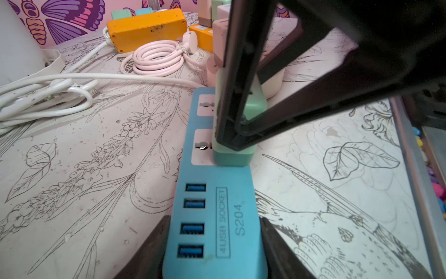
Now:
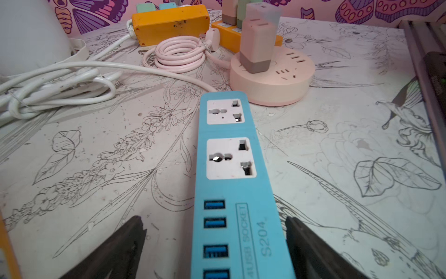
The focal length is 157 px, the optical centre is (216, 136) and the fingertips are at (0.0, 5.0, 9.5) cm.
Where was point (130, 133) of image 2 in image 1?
[108, 141]
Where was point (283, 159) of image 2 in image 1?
[259, 152]
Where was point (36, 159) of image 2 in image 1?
[9, 176]
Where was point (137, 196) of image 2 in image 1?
[115, 203]
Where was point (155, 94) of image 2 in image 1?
[134, 100]
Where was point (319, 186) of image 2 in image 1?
[292, 174]
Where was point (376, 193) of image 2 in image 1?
[342, 176]
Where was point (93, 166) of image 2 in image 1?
[70, 177]
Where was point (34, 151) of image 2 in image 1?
[6, 168]
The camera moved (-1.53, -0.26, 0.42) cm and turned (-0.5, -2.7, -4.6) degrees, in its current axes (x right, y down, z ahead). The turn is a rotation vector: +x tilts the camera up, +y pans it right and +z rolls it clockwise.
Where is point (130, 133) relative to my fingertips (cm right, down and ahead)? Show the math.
Match in image 1: (108, 141)
Lens distortion: small
Corrected for the turn = (108, 141) rotated by (0.5, 2.7, 4.6) degrees = (119, 131)
Disparity in x = 119 − 130 = -11 px
Pixels from centre = 119 − 216 = -97 px
Depth = (focal length × move right − pixels from centre × move ahead) ÷ disparity = (157 × (-1.53) − (-97) × 0.42) ÷ (-11) = (-240.21 − (-40.74)) ÷ (-11) = -199.47 ÷ (-11) = 18.1 cm
Right of the camera = (x − centre x) × depth ÷ focal length = (130 − 216) × 18.1 ÷ 157 = -9.9 cm
Down from the camera = (y − centre y) × depth ÷ focal length = (133 − 136) × 18.1 ÷ 157 = -0.3 cm
From the fingertips = (right, down, depth) − fingertips = (-9.9, -0.3, 18.1) − (0.0, 5.0, 9.5) = (-9.9, -5.3, 8.6) cm
Between the fingers? no
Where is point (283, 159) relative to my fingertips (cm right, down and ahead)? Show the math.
Match in image 1: (259, 152)
Lens distortion: small
Corrected for the turn = (259, 152) rotated by (0.5, 2.7, 4.6) degrees = (266, 155)
Disparity in x = 266 − 283 = -17 px
Pixels from centre = 266 − 216 = 50 px
Depth = (focal length × move right − pixels from centre × move ahead) ÷ disparity = (157 × (-1.53) − 50 × 0.42) ÷ (-17) = (-240.21 − 21) ÷ (-17) = -261.21 ÷ (-17) = 15.4 cm
Right of the camera ≈ 6.7 cm
Down from the camera ≈ 2.1 cm
From the fingertips = (right, down, depth) − fingertips = (6.7, 2.1, 15.4) − (0.0, 5.0, 9.5) = (6.7, -2.9, 5.9) cm
Between the fingers? no
